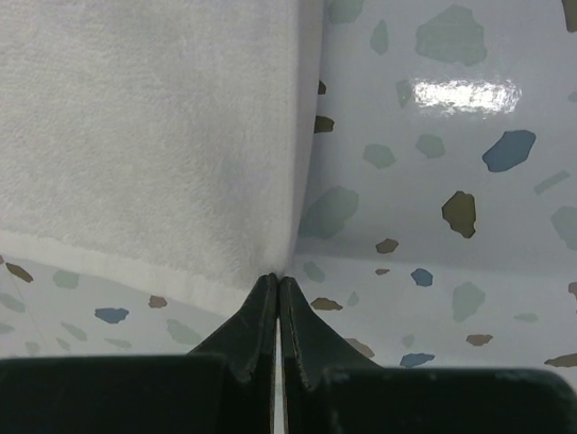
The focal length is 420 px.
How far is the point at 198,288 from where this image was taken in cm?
17.4

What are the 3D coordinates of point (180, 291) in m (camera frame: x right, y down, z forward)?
(-0.047, 0.032, 0.178)

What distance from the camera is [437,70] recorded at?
0.403ft

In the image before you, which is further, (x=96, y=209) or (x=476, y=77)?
(x=96, y=209)

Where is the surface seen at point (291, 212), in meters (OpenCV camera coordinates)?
(0.001, -0.002, 0.143)

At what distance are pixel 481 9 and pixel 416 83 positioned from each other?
0.024 metres

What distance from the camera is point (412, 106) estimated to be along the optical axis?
12.9cm

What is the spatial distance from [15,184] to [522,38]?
0.183 metres

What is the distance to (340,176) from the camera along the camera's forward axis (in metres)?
0.146

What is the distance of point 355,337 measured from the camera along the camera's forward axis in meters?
0.188

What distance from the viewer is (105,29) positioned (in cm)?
12.8

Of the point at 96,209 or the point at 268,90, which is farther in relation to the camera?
the point at 96,209

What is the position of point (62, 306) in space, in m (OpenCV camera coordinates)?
(-0.115, 0.046, 0.208)

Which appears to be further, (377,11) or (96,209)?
(96,209)

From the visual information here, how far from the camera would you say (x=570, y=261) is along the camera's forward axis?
150 mm

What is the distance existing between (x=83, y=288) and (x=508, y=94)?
19.3cm

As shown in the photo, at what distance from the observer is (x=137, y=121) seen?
0.142m

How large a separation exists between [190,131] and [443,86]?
8.0cm

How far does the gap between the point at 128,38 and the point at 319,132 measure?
0.065 m

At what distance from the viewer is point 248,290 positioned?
165mm

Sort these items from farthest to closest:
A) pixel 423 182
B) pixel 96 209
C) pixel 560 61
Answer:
pixel 96 209
pixel 423 182
pixel 560 61

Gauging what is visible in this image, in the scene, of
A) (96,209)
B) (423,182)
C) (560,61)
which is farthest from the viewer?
(96,209)

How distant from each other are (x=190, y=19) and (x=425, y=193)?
3.64 inches
